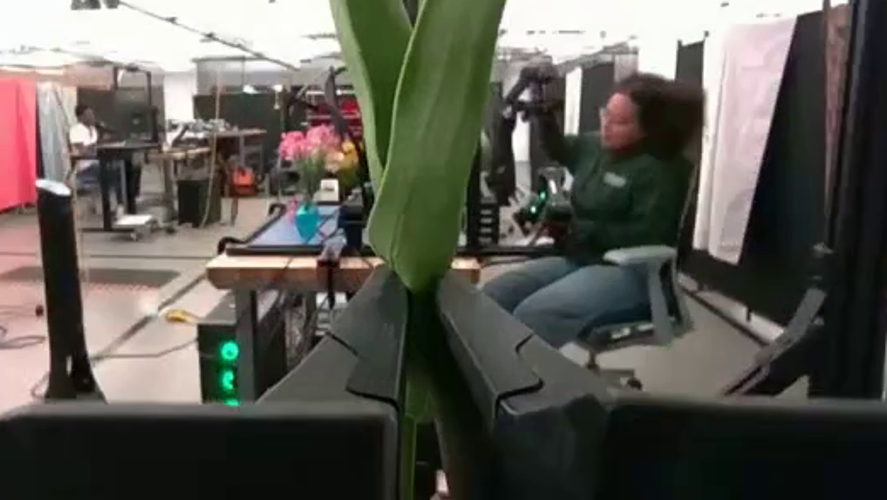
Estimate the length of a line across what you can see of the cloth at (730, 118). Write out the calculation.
True size ≈ 129.5 cm
Edge pixels: (700, 247), (753, 25)
Apparent size = √((753 − 700)² + (247 − 25)²) = 228 px
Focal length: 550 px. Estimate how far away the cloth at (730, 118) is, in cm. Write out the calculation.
Distance from the camera = focal length × true size / apparent size = 550 × 129.5 / 228 = 312.4 cm
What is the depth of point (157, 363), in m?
2.82
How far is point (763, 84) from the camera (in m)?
2.93
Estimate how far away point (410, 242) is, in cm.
9.7
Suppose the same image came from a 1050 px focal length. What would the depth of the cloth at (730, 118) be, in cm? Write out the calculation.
Distance from the camera = focal length × true size / apparent size = 1050 × 129.5 / 228 = 596.4 cm
